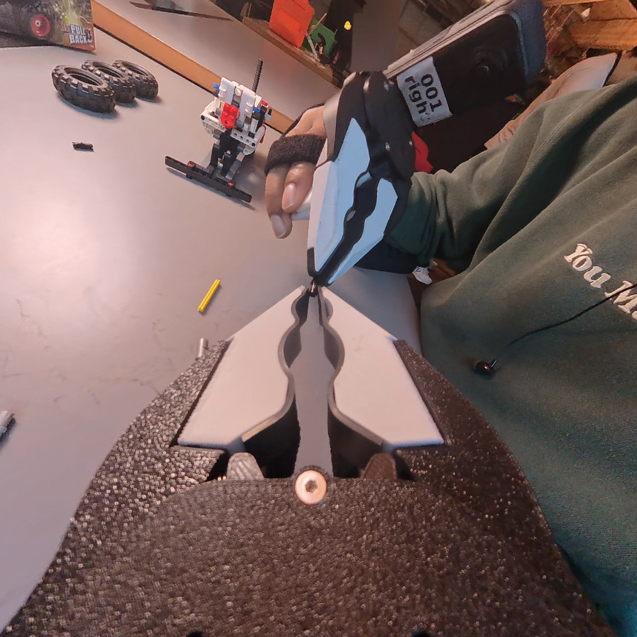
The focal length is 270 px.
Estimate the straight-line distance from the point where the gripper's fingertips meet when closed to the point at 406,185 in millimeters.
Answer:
132

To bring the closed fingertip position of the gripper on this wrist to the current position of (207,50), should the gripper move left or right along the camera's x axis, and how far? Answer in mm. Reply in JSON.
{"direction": "left", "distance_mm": 257}

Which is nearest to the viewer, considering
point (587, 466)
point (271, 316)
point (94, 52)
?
point (271, 316)

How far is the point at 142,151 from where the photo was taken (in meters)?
0.318

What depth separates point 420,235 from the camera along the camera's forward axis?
399 mm

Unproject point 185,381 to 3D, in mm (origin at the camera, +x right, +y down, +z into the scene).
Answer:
(-40, 19, 80)

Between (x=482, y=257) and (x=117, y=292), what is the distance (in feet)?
1.262

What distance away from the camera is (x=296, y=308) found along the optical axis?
0.386ft

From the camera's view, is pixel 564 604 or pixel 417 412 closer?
pixel 564 604

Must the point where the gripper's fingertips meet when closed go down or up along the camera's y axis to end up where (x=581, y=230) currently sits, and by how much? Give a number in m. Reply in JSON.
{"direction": "up", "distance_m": 0.060}

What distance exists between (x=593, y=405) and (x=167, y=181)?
1.433 feet

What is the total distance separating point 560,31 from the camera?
439.3cm

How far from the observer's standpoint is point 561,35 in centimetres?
441.4

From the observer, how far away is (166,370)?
0.177 metres

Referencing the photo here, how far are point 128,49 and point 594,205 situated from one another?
0.752 m

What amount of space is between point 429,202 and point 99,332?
0.406m

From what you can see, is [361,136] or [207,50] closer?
[361,136]

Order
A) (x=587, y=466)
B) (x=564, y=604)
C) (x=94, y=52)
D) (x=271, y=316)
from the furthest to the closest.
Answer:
1. (x=94, y=52)
2. (x=587, y=466)
3. (x=271, y=316)
4. (x=564, y=604)

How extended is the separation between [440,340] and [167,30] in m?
0.832

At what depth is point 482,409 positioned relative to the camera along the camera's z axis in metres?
0.244

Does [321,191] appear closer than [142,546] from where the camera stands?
No

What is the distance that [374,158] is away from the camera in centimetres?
19.3

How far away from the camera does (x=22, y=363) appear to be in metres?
0.145

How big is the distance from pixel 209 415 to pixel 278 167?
0.543 ft

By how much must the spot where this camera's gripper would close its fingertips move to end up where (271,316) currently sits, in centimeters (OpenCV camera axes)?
(-1.9, 1.4, -4.4)

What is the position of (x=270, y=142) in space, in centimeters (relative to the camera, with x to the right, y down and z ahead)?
(-9.5, -34.7, 52.8)

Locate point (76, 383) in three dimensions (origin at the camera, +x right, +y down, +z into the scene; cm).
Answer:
(-13.7, 3.6, 15.1)
